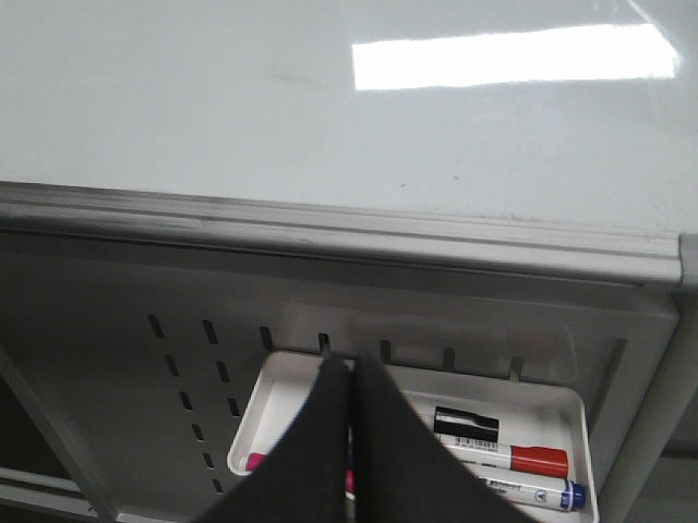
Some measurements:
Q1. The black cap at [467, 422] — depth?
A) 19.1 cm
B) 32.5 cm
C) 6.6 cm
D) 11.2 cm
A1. B)

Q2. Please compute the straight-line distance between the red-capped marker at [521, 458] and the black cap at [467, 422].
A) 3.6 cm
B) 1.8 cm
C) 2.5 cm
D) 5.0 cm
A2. A)

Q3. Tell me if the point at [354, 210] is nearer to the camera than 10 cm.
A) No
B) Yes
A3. A)

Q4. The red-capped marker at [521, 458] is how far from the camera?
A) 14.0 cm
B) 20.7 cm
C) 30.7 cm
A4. C)

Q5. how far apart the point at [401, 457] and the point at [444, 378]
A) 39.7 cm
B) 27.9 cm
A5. B)

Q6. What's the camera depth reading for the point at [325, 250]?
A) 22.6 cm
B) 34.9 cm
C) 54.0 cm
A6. A)

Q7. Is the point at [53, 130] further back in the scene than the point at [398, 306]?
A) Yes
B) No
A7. B)

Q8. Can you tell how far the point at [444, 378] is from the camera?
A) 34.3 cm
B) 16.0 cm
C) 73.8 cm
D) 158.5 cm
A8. A)

